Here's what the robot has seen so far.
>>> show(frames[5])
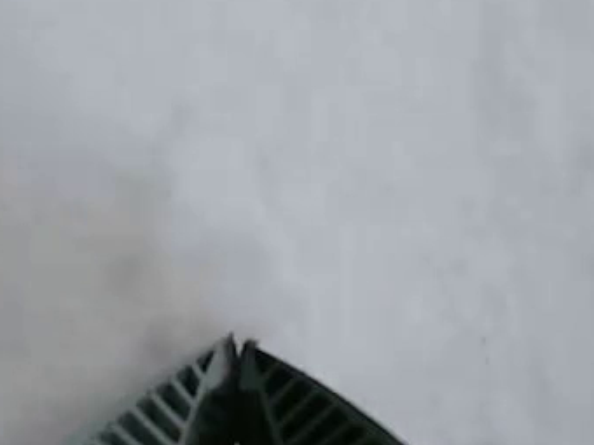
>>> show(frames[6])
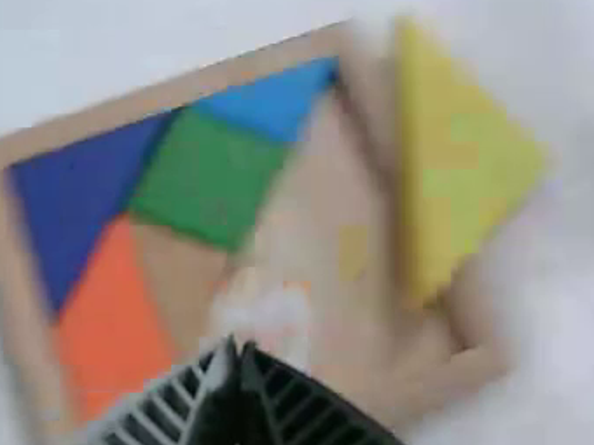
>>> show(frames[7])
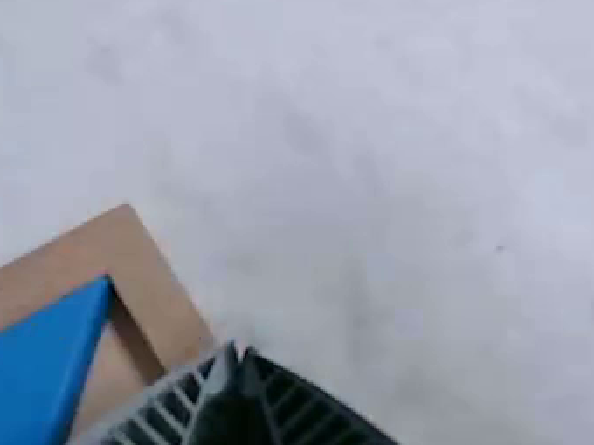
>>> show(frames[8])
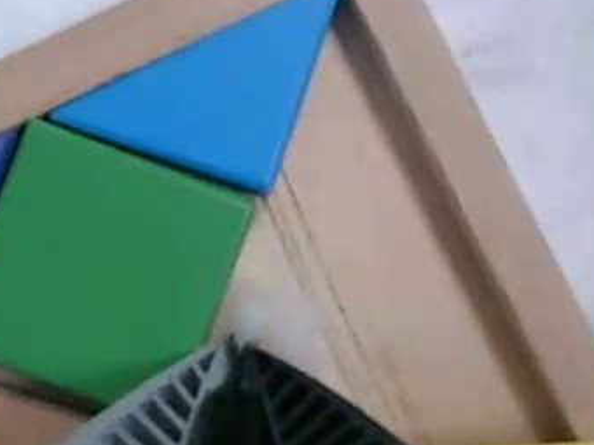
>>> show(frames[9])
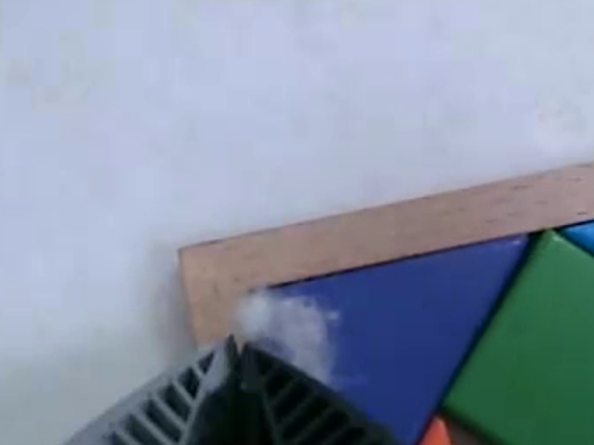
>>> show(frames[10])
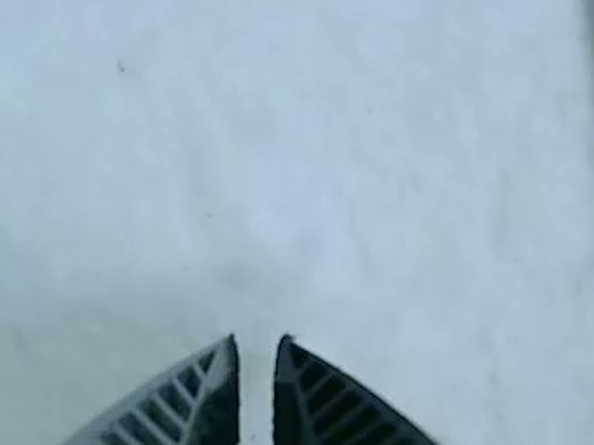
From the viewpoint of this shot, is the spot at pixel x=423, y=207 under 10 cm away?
no
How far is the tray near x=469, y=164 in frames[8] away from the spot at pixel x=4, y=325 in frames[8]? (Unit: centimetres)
Approximately 7.2 cm.
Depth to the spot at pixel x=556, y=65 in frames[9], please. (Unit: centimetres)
Maybe 14.9 cm.
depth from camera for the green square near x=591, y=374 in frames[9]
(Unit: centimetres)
The depth is 12.7 cm.
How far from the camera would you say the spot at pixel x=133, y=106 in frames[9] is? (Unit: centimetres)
The spot at pixel x=133, y=106 in frames[9] sits about 14.1 cm away.
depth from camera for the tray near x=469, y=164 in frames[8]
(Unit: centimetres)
11.9 cm, roughly.
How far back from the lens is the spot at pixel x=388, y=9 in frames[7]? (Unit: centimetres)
The camera is 16.1 cm from the spot at pixel x=388, y=9 in frames[7].
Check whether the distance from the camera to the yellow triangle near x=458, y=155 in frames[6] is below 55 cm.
yes
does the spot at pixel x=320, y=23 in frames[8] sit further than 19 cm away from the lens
no
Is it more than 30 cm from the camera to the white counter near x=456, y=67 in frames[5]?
no
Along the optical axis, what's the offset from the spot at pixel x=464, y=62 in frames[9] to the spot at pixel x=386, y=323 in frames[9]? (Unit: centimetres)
I'd say -2.2 cm.
